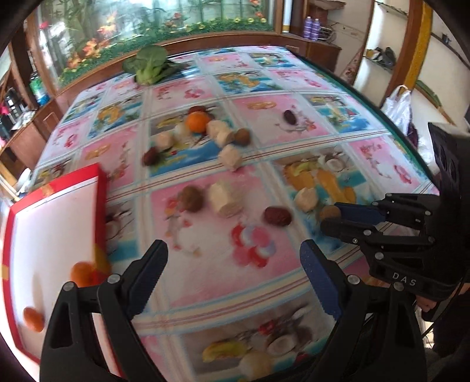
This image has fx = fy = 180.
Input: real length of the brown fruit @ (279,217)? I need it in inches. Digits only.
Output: 1.1
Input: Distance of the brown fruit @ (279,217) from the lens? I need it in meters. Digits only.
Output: 0.162
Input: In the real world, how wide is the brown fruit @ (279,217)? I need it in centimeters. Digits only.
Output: 1.8
